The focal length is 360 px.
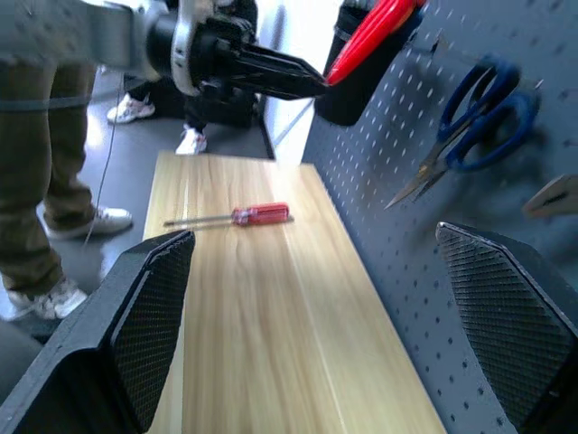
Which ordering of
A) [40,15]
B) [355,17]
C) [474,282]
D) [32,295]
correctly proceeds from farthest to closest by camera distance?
[32,295], [355,17], [40,15], [474,282]

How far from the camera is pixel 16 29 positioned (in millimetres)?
277

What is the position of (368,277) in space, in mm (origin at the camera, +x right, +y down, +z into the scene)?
(114, 82, 479)

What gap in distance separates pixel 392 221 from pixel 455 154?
0.573 ft

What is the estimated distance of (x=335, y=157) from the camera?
0.618m

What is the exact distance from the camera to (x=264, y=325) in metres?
0.382

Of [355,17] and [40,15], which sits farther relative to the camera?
[355,17]

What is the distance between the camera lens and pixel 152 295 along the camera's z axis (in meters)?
0.073

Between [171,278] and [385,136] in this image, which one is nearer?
[171,278]

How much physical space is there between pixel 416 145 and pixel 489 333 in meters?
0.341

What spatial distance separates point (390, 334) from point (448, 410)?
0.300ft

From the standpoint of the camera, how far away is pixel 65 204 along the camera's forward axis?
107.9 centimetres

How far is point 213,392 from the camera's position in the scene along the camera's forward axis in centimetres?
31.7

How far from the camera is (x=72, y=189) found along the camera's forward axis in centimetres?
107.1

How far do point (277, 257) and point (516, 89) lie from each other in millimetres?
315

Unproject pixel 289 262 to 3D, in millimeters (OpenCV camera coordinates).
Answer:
(6, 60, 466)

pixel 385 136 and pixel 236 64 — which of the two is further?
pixel 385 136

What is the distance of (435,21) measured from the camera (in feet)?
1.189

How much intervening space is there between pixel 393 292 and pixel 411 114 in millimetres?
214

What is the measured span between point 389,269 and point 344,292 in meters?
0.065

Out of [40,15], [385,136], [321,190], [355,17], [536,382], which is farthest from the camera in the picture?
[321,190]

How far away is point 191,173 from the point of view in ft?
1.939

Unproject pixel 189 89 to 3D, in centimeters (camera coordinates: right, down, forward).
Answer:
(-7.7, -10.2, 28.4)
